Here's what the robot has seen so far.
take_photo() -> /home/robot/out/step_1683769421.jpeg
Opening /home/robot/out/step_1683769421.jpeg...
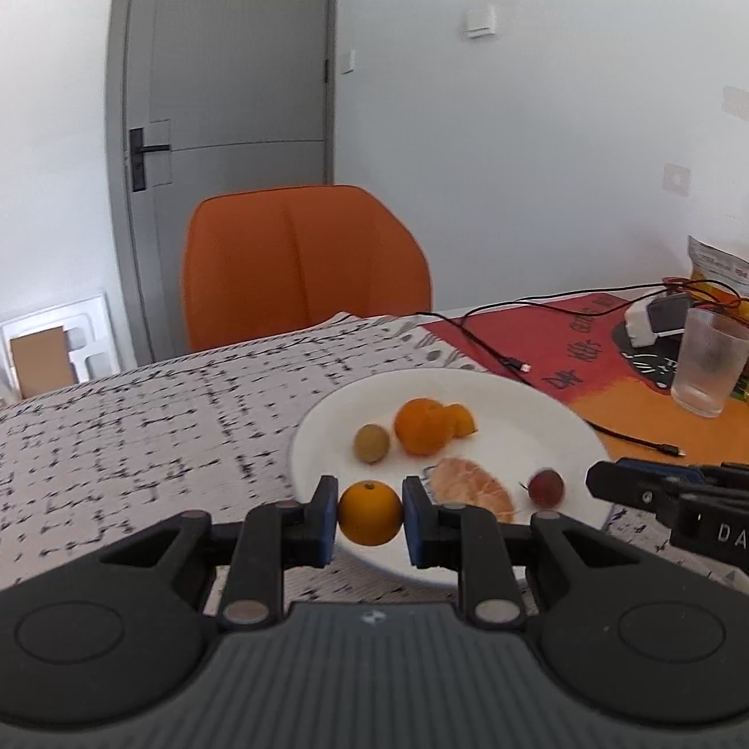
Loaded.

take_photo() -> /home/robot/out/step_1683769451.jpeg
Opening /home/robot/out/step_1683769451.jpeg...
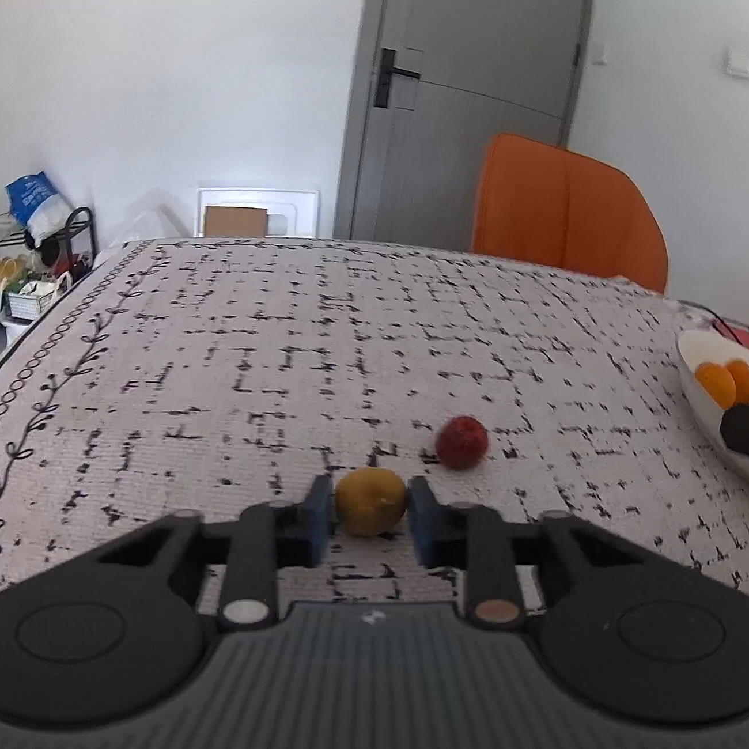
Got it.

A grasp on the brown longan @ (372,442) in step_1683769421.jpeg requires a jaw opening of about 25 millimeters.
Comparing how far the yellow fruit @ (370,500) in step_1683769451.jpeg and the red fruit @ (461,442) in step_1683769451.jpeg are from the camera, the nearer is the yellow fruit.
